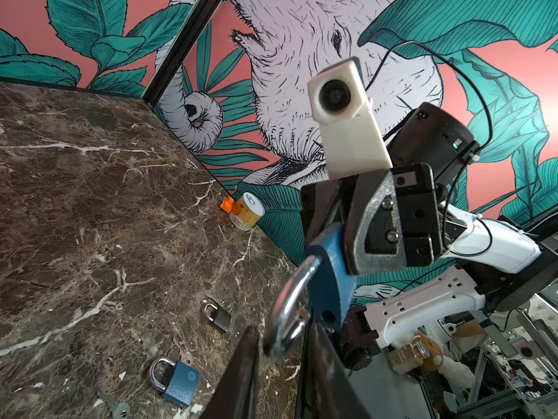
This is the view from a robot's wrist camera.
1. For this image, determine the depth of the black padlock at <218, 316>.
~398 millimeters.
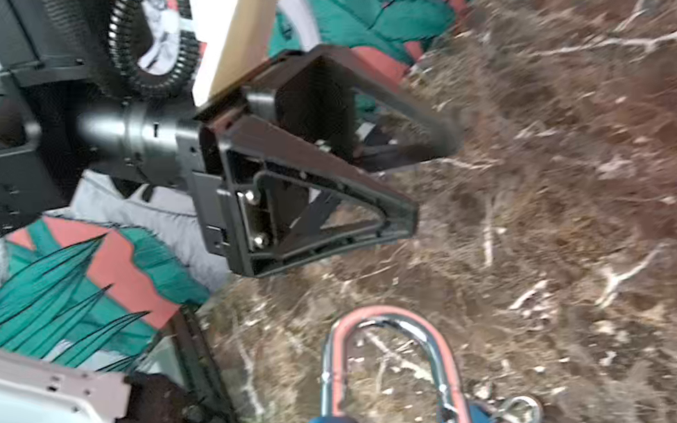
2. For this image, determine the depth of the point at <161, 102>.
~240 millimeters.
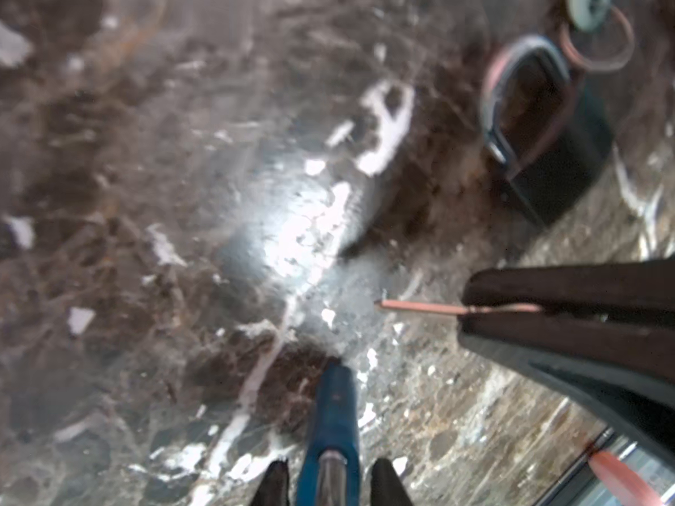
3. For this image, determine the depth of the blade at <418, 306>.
~111 millimeters.
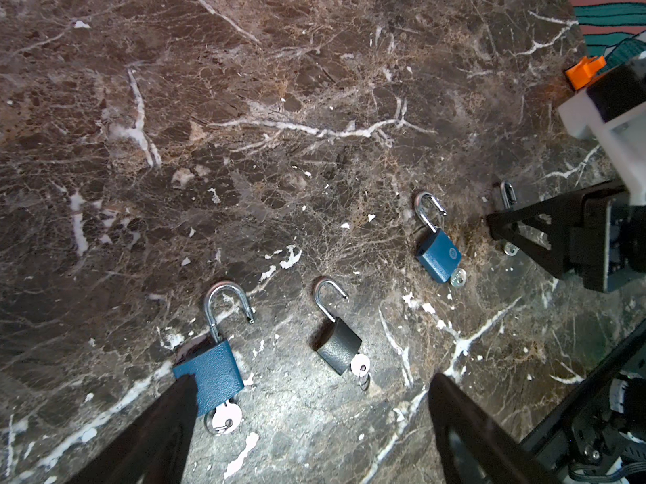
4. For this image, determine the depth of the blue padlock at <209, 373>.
~180 millimeters.
